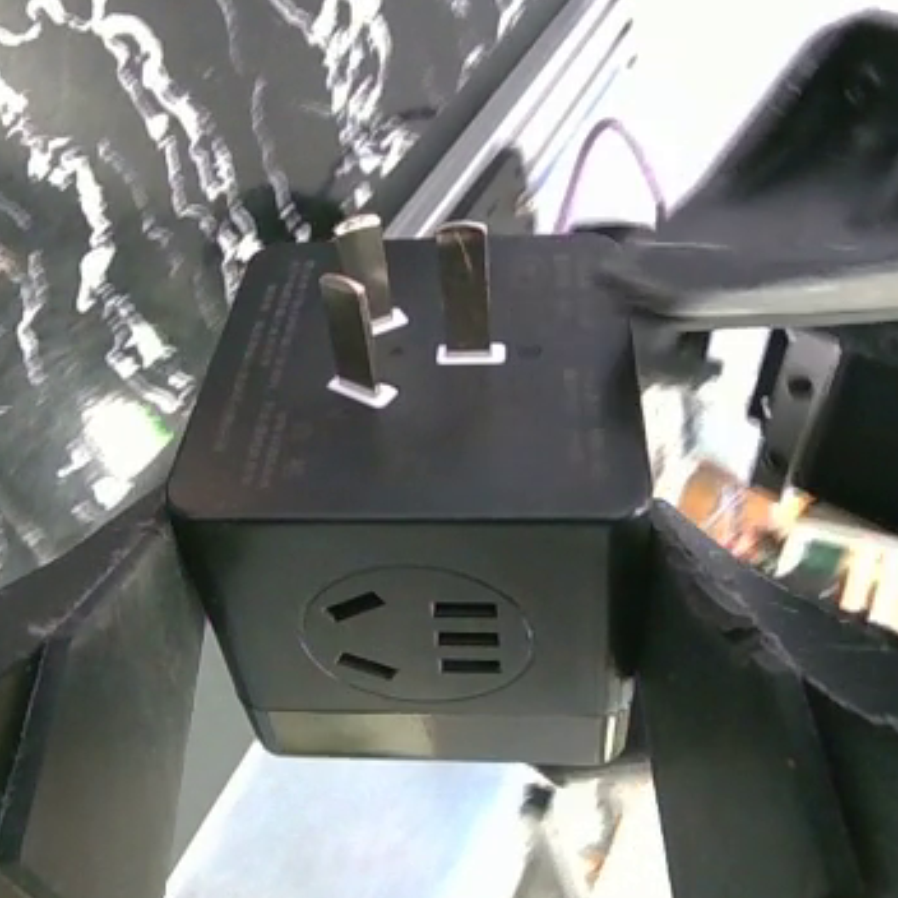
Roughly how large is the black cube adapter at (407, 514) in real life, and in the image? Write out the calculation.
Actual span ~ 7.8 cm
Opposite edges: (398, 753), (419, 240)
Apparent span = sqrt((419 - 398)**2 + (753 - 240)**2) = 513 px
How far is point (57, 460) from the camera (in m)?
0.347
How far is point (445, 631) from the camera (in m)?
0.130
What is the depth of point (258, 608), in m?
0.130
